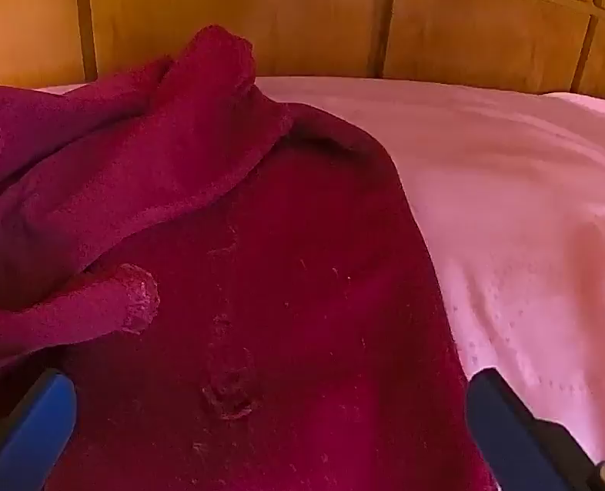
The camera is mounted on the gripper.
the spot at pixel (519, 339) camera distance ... 10 inches.
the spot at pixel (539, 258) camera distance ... 12 inches.
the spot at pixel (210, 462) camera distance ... 6 inches.
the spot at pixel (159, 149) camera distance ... 11 inches.
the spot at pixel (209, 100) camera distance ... 13 inches.
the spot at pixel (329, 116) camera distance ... 14 inches.
